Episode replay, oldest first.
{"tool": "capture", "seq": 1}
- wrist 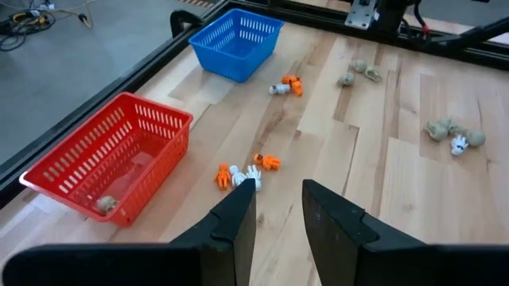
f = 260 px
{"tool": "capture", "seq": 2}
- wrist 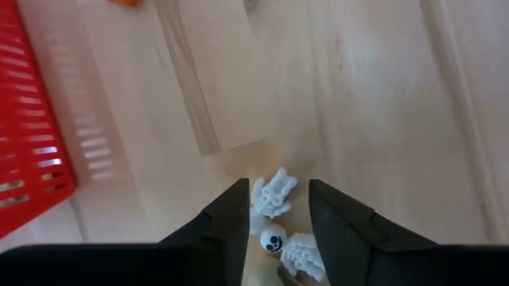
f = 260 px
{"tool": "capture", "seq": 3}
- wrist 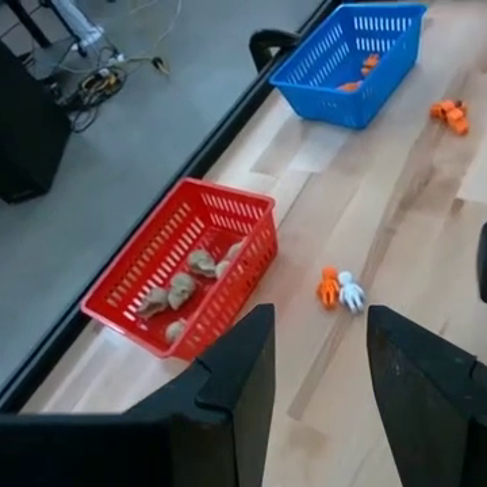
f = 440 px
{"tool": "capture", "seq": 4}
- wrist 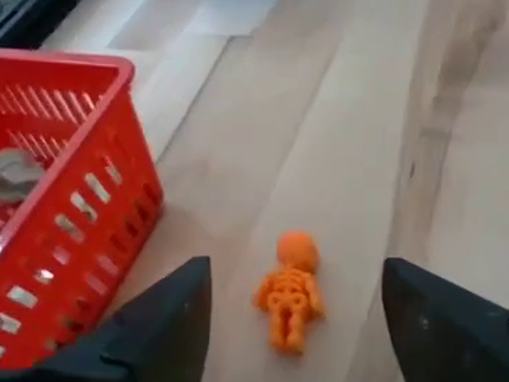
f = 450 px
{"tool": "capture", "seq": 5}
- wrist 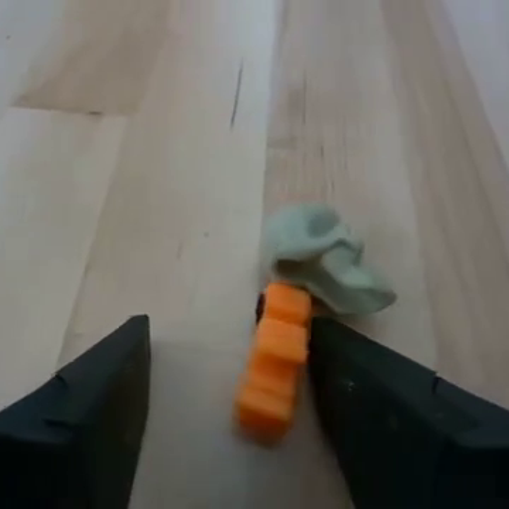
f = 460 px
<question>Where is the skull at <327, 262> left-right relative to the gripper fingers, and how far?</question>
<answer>0.020 meters right, approximately.</answer>
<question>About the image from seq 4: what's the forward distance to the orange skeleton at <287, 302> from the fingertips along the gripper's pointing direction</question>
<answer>0.012 meters ahead.</answer>
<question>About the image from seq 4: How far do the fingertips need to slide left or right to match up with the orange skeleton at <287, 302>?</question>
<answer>0.002 meters left.</answer>
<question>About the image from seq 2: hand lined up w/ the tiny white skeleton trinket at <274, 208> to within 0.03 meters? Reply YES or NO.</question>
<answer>YES</answer>
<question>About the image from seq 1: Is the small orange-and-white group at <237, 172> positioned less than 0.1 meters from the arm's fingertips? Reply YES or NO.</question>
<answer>NO</answer>
